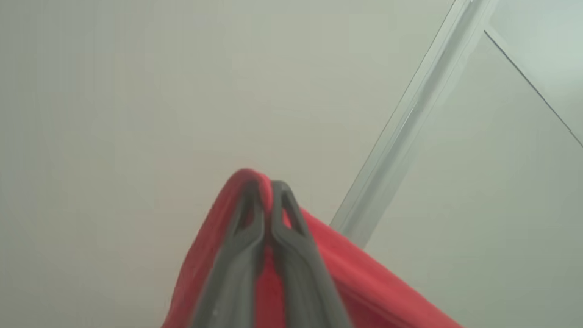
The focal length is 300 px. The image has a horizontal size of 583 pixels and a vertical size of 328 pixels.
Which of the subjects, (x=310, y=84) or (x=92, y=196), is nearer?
(x=92, y=196)

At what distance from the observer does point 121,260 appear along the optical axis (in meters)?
0.337

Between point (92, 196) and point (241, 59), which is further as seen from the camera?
point (241, 59)

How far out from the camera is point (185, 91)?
35.1cm

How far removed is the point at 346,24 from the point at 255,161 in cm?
22.9

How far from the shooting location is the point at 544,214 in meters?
0.647

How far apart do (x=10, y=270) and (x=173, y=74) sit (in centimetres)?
28.2

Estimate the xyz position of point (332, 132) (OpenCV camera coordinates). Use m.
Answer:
(0.058, -0.045, 0.432)

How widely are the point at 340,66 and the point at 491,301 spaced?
56.1 cm

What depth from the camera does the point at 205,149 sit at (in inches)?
14.43

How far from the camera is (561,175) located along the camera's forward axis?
2.162 ft

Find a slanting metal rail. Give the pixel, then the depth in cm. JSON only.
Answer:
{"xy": [429, 82], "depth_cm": 50.0}

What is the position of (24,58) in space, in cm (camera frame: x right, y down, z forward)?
(-27.5, -11.0, 28.3)

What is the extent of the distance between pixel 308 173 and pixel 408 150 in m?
0.185

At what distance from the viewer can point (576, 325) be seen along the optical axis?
738 millimetres

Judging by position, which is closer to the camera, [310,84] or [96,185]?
[96,185]

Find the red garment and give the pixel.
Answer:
(369, 302)

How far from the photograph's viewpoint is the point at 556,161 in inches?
25.52

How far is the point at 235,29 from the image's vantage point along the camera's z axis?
1.197 ft
